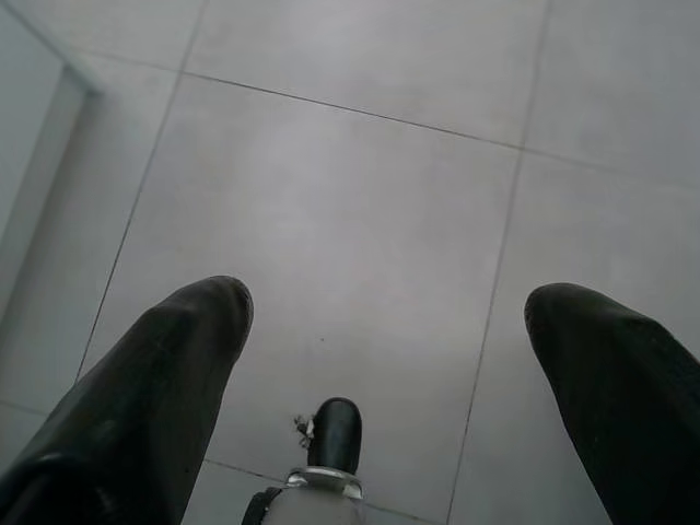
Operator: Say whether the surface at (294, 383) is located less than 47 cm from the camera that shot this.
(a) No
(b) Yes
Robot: a
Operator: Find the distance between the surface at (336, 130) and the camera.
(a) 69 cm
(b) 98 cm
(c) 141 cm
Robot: a
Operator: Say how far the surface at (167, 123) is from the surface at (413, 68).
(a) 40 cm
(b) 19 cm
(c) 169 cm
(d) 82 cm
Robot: a
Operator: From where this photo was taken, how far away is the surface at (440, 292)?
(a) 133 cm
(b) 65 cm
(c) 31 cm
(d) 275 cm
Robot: b
